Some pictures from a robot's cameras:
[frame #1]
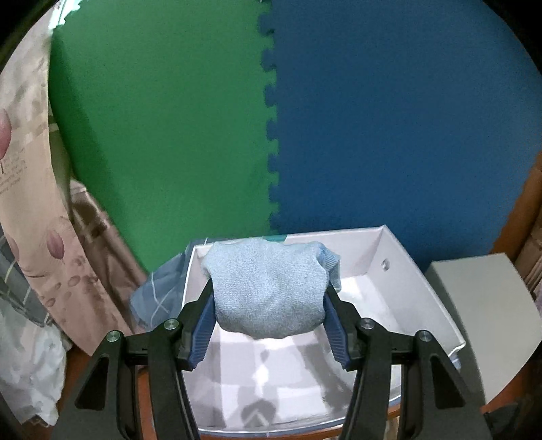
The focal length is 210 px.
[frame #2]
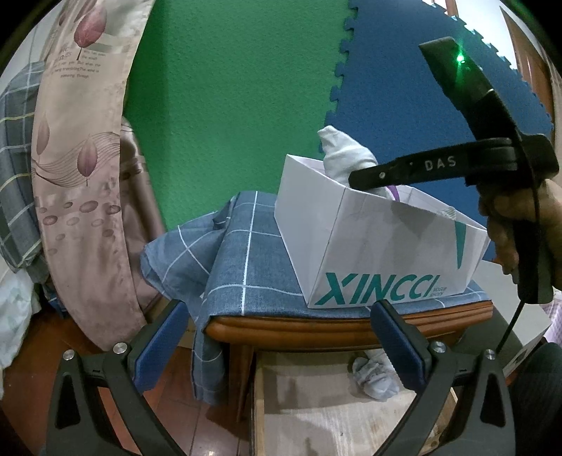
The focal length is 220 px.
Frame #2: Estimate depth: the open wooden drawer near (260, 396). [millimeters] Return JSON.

{"estimate_mm": 234}

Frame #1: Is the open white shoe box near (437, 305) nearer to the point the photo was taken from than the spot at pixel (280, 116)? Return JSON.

{"estimate": true}

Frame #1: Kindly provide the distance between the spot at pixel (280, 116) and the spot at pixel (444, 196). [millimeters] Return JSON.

{"estimate_mm": 485}

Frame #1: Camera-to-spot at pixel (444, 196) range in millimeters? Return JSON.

{"estimate_mm": 423}

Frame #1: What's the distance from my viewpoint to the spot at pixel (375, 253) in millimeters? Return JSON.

{"estimate_mm": 325}

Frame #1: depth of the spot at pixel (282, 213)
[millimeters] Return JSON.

{"estimate_mm": 500}

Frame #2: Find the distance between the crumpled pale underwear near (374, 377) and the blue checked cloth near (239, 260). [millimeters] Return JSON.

{"estimate_mm": 323}

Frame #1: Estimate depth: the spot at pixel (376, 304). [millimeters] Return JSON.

{"estimate_mm": 305}

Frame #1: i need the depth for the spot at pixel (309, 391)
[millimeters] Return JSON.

{"estimate_mm": 207}

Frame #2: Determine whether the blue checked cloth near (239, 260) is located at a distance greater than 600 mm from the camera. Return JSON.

{"estimate": false}

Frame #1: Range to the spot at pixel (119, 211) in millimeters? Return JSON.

{"estimate_mm": 507}

